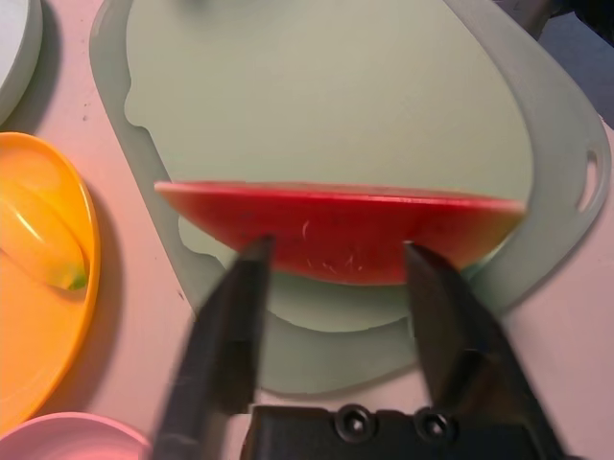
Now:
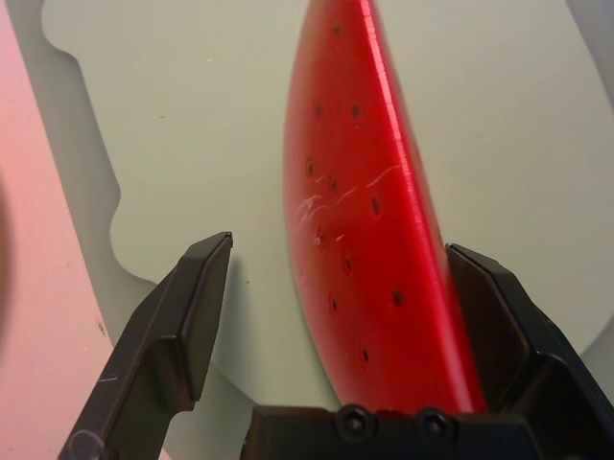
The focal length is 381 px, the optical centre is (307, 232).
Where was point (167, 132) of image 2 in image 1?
[206, 158]
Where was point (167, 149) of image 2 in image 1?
[207, 169]
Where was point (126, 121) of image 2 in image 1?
[180, 158]
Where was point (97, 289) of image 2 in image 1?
[175, 270]
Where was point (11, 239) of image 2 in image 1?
[120, 248]
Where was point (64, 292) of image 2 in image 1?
[155, 277]
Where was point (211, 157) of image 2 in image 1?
[235, 166]
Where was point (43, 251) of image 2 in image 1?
[139, 252]
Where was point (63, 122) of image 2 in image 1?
[142, 168]
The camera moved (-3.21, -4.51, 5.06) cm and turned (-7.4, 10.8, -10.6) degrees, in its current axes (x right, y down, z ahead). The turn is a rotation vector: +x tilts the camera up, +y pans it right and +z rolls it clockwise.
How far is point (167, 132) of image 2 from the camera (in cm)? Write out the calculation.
In image 1: (206, 158)
Lens distortion: small
Corrected for the turn = (206, 158) rotated by (7.4, -10.8, 10.6) degrees = (141, 72)
Disparity in y = 72 − 132 = -60 px
Pixels from centre = 72 − 232 = -160 px
Depth = (focal length × move down − pixels from centre × move ahead) ÷ disparity = (381 × (-4.51) − (-160) × 5.06) ÷ (-60) = (-1718.31 − (-809.6)) ÷ (-60) = -908.71 ÷ (-60) = 15.1 cm
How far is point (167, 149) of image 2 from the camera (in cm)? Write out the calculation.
In image 1: (207, 169)
Lens distortion: small
Corrected for the turn = (207, 169) rotated by (7.4, -10.8, 10.6) degrees = (140, 84)
Disparity in y = 84 − 149 = -65 px
Pixels from centre = 84 − 232 = -148 px
Depth = (focal length × move down − pixels from centre × move ahead) ÷ disparity = (381 × (-4.51) − (-148) × 5.06) ÷ (-65) = (-1718.31 − (-748.88)) ÷ (-65) = -969.43 ÷ (-65) = 14.9 cm
